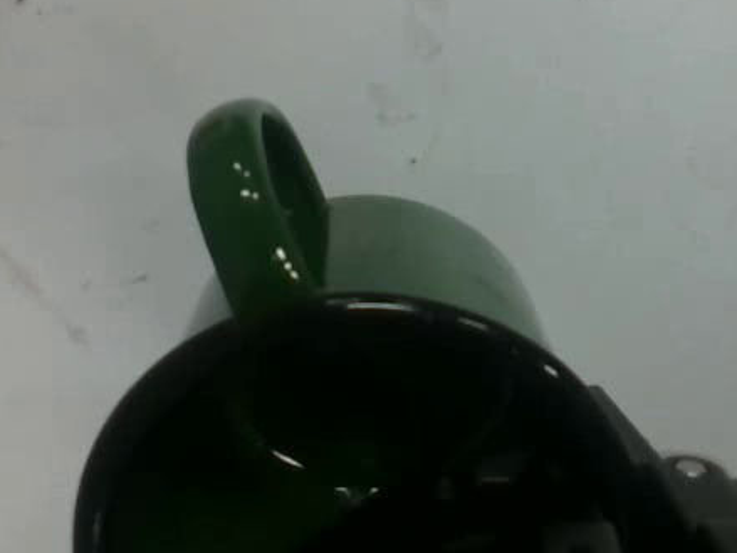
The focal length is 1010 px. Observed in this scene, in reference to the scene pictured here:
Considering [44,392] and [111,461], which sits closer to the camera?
[111,461]

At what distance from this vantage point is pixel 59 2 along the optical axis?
299 mm

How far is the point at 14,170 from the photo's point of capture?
0.309m

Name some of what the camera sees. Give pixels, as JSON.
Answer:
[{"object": "green mug", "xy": [368, 360]}]

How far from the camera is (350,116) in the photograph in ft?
0.930

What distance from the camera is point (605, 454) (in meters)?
0.142

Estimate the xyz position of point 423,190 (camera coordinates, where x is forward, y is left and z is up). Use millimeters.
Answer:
(281, -15, 24)

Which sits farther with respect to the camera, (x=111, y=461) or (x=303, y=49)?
(x=303, y=49)

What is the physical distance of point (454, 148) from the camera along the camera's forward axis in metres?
0.278

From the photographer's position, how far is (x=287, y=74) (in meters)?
0.286

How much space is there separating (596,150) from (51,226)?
0.162 metres

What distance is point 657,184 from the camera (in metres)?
0.266

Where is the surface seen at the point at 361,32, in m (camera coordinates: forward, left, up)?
(0.279, 0.002, 0.067)

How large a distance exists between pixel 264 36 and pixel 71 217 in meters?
0.081

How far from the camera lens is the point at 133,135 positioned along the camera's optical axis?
0.299 metres

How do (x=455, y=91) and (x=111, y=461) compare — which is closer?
(x=111, y=461)

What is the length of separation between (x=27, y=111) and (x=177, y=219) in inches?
2.18

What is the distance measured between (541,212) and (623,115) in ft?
0.110
